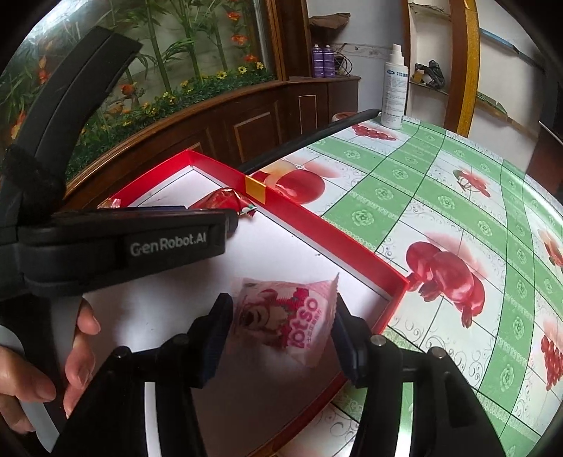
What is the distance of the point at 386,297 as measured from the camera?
5.00 inches

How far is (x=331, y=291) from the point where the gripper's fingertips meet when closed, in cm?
4.0

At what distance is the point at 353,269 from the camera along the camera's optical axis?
0.14m

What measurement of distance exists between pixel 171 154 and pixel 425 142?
84.2 centimetres

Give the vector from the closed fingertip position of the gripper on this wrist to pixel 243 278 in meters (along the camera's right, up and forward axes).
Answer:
(-0.025, 0.012, 0.018)

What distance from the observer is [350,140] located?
292 mm

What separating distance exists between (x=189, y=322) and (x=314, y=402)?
3.64 inches

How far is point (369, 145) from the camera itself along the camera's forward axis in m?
0.28

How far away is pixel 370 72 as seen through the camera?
1.01m

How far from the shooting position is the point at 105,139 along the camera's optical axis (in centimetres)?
53.8

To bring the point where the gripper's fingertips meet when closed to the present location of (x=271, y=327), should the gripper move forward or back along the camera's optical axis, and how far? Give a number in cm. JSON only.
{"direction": "back", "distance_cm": 3.0}

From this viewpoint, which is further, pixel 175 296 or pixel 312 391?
pixel 175 296

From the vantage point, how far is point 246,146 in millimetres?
1003

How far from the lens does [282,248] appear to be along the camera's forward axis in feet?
0.53

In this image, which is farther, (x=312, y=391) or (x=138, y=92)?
(x=138, y=92)

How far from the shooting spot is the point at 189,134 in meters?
0.75

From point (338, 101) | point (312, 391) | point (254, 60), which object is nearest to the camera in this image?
point (312, 391)

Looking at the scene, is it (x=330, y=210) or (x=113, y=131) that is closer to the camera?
(x=330, y=210)

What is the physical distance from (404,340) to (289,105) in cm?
123.1

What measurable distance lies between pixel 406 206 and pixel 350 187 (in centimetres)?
6.3

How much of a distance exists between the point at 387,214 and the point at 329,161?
107mm

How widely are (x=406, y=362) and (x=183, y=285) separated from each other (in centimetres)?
14.6

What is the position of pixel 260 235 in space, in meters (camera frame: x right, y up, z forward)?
(-0.014, 0.006, 0.169)

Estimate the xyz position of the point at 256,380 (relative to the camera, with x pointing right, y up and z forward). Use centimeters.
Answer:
(-1.2, -7.9, 10.5)

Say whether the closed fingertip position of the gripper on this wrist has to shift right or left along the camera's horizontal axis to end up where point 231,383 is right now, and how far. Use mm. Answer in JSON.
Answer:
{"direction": "left", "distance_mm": 28}

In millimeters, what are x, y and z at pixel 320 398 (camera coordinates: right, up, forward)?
(20, -73, 81)

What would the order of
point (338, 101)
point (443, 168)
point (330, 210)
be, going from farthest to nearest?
point (338, 101)
point (443, 168)
point (330, 210)
